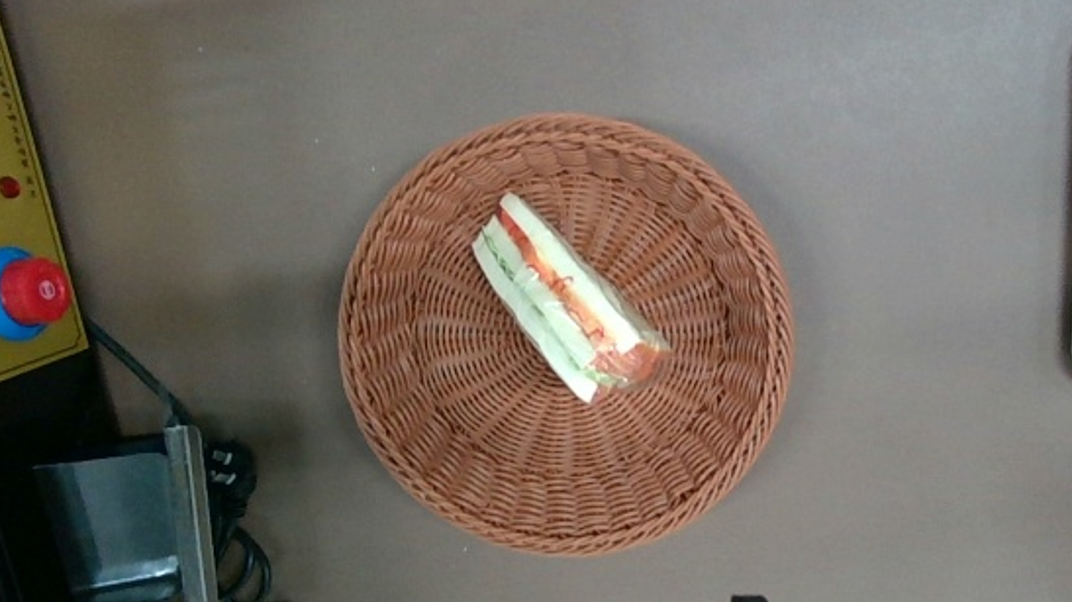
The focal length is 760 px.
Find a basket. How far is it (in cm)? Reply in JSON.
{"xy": [465, 412], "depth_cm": 54.4}
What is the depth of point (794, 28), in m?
0.504
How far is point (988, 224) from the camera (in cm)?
53.0
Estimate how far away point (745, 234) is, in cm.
47.6
